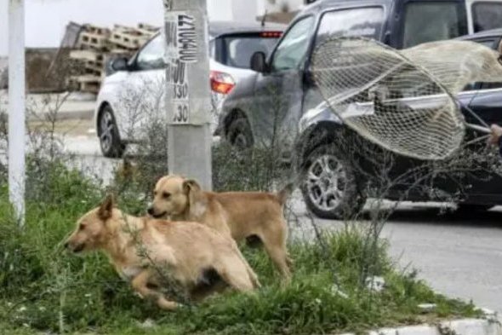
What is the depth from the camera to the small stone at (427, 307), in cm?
1548.6
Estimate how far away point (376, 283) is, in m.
15.732
